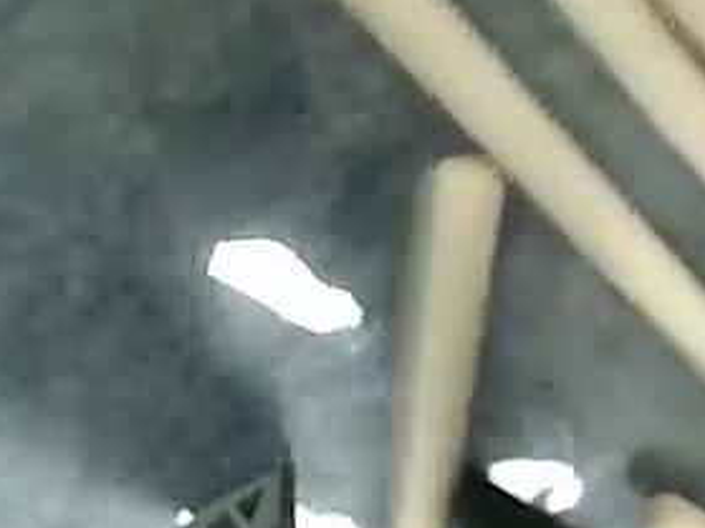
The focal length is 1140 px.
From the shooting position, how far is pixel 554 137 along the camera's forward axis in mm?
99

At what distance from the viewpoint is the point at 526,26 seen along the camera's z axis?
0.309 ft

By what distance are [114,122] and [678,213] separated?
0.051 m

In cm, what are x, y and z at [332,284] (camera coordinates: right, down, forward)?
(-0.2, 0.2, 10.4)

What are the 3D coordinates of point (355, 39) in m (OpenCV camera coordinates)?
(0.000, -0.018, 0.093)

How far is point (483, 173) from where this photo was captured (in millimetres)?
100

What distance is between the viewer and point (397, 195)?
0.100 m

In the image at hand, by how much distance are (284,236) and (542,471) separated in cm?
4.0

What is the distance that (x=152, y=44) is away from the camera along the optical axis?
0.297 feet

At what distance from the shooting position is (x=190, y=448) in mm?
111

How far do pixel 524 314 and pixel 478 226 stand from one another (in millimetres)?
11

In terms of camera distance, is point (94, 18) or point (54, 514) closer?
point (94, 18)

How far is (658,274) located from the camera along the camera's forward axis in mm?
107

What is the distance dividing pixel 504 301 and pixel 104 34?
0.043 metres

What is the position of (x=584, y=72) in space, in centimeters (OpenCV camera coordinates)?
(2.0, -1.6, 9.7)

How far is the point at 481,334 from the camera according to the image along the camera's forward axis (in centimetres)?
10.9

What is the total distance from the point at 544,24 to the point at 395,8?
1.3 cm

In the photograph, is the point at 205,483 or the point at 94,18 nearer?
the point at 94,18

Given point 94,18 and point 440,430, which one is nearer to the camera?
point 94,18

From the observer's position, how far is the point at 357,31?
92 millimetres

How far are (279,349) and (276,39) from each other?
0.097ft
